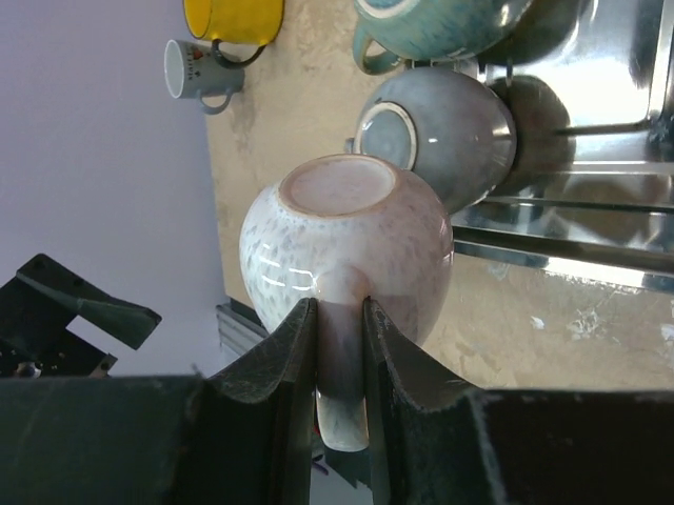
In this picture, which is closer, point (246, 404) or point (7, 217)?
point (246, 404)

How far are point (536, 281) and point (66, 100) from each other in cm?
67.4

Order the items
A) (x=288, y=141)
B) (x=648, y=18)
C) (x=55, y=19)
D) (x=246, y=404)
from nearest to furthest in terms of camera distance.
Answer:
(x=246, y=404), (x=648, y=18), (x=288, y=141), (x=55, y=19)

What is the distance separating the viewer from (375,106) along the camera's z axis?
253 mm

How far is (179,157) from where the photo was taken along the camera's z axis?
70.6 centimetres

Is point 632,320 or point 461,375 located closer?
point 632,320

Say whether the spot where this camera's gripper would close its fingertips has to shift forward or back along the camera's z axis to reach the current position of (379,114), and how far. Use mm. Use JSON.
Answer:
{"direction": "forward", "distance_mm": 103}

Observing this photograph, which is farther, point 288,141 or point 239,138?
point 239,138

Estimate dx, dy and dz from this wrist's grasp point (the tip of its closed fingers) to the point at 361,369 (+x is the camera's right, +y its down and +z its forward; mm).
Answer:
(6, 16, -23)

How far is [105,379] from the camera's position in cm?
3.5

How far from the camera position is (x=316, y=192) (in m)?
0.17

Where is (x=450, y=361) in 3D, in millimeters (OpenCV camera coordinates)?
(92, 90, 362)

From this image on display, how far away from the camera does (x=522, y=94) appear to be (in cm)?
27.0

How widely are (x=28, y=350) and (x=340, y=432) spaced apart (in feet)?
0.89

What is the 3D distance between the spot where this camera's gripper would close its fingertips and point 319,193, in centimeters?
4.8

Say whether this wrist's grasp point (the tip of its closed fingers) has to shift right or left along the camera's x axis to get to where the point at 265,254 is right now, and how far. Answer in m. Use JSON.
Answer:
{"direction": "left", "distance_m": 0.028}

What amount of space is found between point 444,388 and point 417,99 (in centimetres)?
22.5

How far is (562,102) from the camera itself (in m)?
0.25

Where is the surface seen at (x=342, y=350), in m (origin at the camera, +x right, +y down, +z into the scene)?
(-0.001, 0.028, 0.125)

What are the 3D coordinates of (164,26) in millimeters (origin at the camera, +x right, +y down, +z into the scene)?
(-292, -376, 662)

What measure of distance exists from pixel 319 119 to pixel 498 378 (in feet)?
1.02

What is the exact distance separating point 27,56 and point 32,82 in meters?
0.03

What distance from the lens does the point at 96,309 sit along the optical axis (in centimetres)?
28.7

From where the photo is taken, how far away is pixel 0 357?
282 millimetres

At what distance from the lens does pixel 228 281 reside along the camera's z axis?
0.74 meters

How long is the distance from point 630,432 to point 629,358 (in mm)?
267

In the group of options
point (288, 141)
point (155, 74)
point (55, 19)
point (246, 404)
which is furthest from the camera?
point (155, 74)
